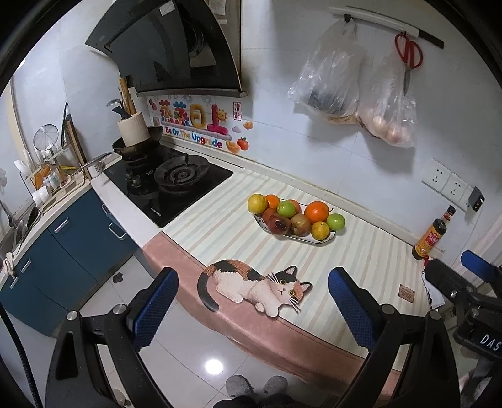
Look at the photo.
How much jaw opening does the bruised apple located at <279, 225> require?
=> 6.6 cm
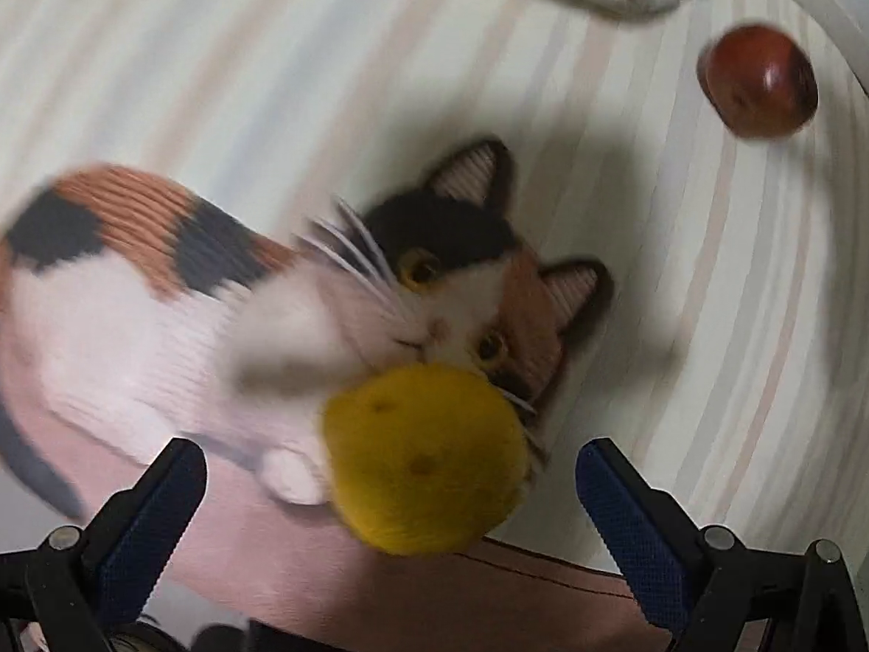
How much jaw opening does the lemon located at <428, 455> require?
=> 5.6 cm
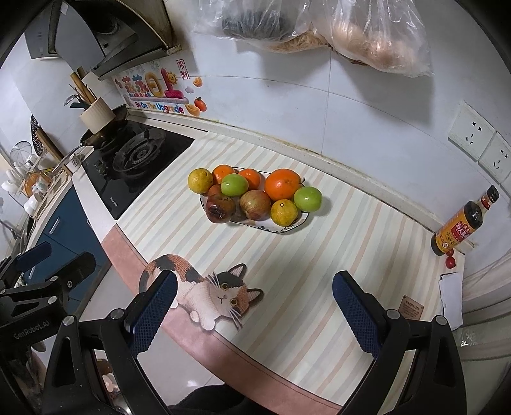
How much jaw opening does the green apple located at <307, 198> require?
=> 5.9 cm
